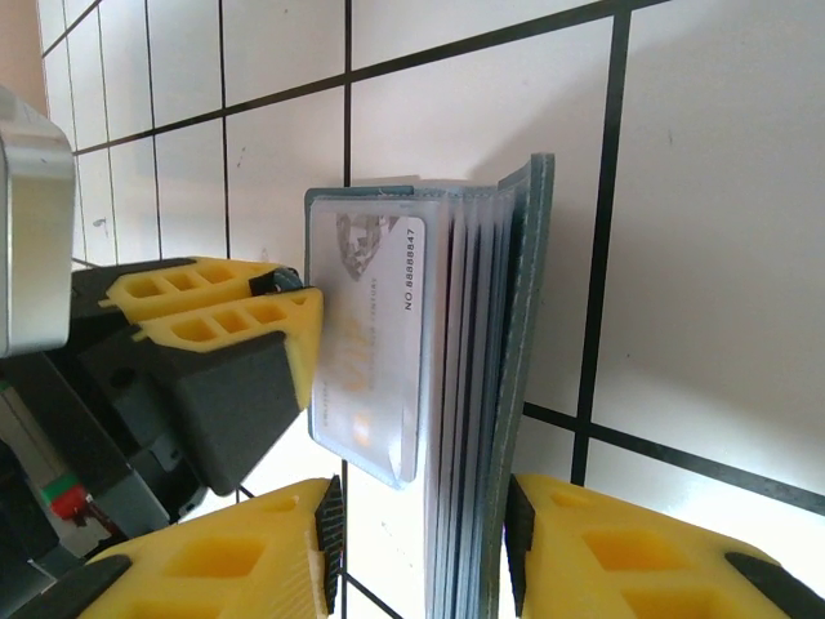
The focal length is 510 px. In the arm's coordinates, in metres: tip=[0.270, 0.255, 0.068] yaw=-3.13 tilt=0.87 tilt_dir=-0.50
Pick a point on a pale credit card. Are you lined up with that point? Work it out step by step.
Pale credit card: pixel (365, 254)
Spot straight below the gripper: (577, 432)
Gap right in the picture ~ -0.069 m
Gap up in the picture ~ 0.049 m
Picture right, in the arm's axes = (cos(yaw), sin(yaw)) = (cos(-3.13), sin(-3.13)) = (-1.000, -0.012)
Picture up, in the arm's axes = (-sin(yaw), cos(yaw)) = (0.012, -1.000)
Move = gap right * picture right + gap up * picture up = -0.069 * (-1.000, -0.012) + 0.049 * (0.012, -1.000) = (0.070, -0.048) m
Target = tip + move = (0.270, 0.255) + (0.070, -0.048) = (0.340, 0.207) m
Distance to move = sqrt(0.070**2 + (-0.048)**2) = 0.085 m
Lined up (within 0.02 m)? 0.085 >= 0.02, so no
